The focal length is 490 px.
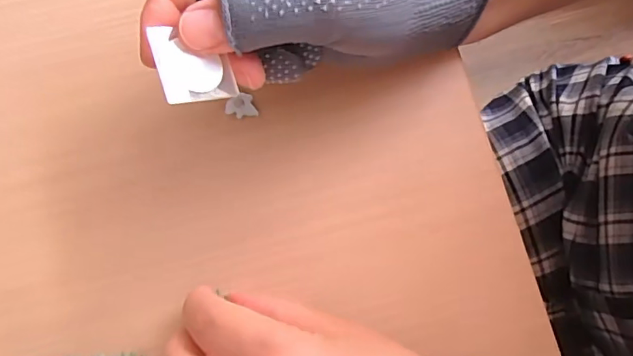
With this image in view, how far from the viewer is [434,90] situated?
26.3cm

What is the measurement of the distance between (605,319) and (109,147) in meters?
0.363

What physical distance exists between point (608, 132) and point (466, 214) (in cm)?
18.9

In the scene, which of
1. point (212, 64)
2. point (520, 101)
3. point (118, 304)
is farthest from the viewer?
point (520, 101)

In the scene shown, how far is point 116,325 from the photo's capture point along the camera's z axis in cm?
23.9

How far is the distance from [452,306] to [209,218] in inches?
5.12

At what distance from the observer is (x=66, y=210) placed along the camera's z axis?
0.248 meters

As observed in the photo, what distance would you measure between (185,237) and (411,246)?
0.376 ft

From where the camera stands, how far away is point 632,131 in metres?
0.350

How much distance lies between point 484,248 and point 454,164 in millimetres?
46

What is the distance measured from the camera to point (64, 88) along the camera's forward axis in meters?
0.258

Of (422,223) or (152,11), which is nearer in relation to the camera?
(152,11)

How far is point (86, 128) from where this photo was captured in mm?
255

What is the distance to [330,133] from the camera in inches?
10.23

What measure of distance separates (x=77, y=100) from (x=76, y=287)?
0.315 feet

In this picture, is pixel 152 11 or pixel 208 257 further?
pixel 208 257

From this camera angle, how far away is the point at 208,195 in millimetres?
253

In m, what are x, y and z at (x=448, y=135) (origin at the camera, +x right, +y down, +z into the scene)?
(0.070, -0.022, 0.260)

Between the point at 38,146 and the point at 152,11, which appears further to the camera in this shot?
the point at 38,146

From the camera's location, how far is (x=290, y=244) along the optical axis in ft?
0.808

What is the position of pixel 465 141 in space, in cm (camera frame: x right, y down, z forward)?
(7.9, -1.9, 25.9)

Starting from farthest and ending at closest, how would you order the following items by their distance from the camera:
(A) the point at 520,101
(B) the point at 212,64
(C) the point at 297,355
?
(A) the point at 520,101 → (B) the point at 212,64 → (C) the point at 297,355

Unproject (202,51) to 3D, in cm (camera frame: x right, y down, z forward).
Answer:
(-4.3, -4.8, 18.8)
